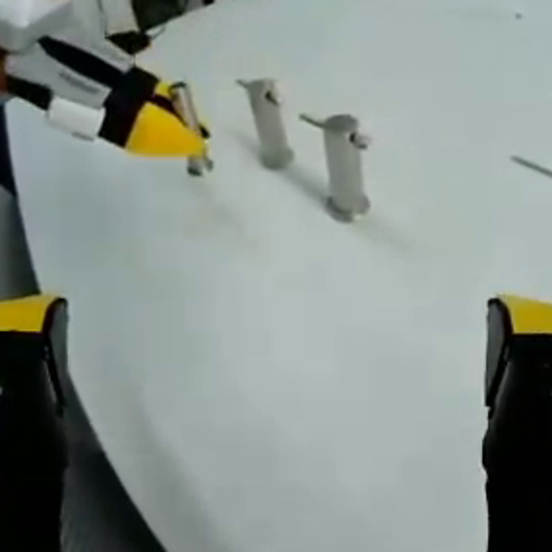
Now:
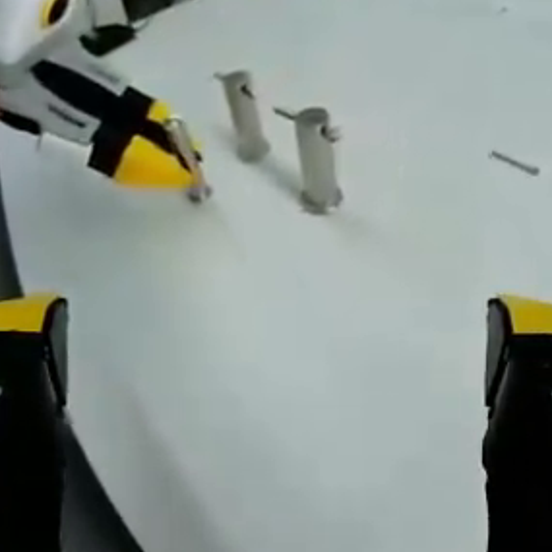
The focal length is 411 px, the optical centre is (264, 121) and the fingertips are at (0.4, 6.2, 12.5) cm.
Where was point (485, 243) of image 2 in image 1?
[504, 247]
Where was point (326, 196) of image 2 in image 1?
[353, 204]
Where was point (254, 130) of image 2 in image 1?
[278, 137]
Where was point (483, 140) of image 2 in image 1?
[498, 144]
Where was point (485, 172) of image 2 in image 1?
[504, 177]
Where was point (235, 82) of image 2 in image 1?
[259, 89]
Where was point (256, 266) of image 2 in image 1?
[282, 272]
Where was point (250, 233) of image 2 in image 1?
[273, 238]
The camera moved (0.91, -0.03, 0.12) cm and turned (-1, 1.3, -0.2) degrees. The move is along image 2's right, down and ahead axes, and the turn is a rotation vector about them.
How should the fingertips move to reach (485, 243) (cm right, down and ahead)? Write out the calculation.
Match in image 1: (504, 247)
Lens distortion: too large to triangulate
Depth by eye ≈ 20.1 cm
Right of the camera ≈ 12.4 cm
Down from the camera ≈ 6.9 cm
From the fingertips = (right, down, depth) − fingertips = (12.4, 6.9, 20.1) − (0.4, 6.2, 12.5) = (12.0, 0.7, 7.6) cm
Between the fingers? no
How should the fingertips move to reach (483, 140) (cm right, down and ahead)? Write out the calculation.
Match in image 1: (498, 144)
Lens distortion: too large to triangulate
Depth by eye ≈ 27.1 cm
Right of the camera ≈ 16.0 cm
Down from the camera ≈ 1.4 cm
From the fingertips = (right, down, depth) − fingertips = (16.0, 1.4, 27.1) − (0.4, 6.2, 12.5) = (15.6, -4.8, 14.6) cm
Between the fingers? no
